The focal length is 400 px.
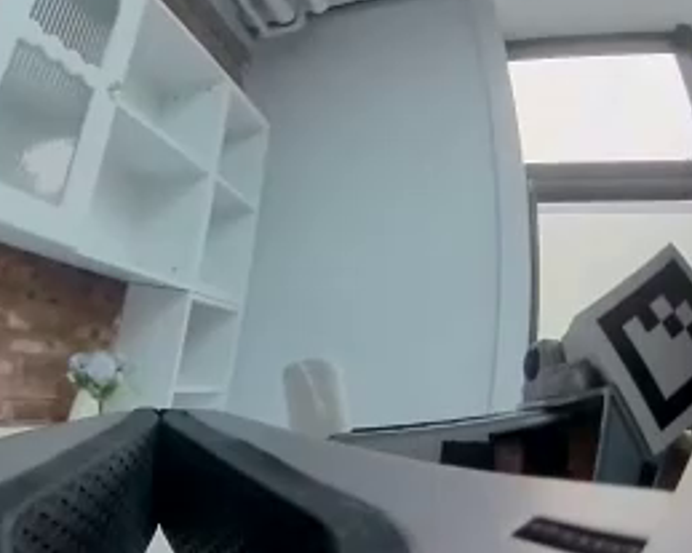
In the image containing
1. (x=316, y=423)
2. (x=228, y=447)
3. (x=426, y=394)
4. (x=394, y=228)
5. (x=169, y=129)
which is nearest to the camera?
(x=228, y=447)

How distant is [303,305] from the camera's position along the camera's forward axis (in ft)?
5.098

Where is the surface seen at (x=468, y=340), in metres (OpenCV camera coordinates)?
(0.404, 0.209, 1.436)

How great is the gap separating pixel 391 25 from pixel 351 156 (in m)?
0.670

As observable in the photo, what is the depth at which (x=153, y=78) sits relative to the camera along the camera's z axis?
3.288 ft

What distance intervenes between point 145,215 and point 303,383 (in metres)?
0.999

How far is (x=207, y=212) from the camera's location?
101.5 centimetres

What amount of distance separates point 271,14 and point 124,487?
1.933 m

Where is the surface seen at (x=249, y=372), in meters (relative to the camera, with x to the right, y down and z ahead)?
(-0.346, 0.376, 1.542)

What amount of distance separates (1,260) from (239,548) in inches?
37.35

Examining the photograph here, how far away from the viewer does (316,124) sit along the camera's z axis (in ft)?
5.550

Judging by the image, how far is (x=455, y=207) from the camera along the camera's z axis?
152.1 centimetres

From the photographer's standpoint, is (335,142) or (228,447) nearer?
(228,447)

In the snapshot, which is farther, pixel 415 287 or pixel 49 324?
pixel 415 287

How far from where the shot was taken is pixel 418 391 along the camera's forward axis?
4.706 feet

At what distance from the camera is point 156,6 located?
2.450 ft

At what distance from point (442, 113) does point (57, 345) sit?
1568 millimetres

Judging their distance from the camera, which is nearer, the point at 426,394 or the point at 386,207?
the point at 426,394

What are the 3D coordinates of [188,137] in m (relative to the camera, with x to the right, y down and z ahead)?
(-0.431, -0.403, 1.057)

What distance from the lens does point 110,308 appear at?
1054 mm

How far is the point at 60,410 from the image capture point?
897mm

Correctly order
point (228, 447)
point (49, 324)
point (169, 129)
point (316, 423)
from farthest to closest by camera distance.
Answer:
point (169, 129) > point (49, 324) > point (316, 423) > point (228, 447)

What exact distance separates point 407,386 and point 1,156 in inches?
53.18
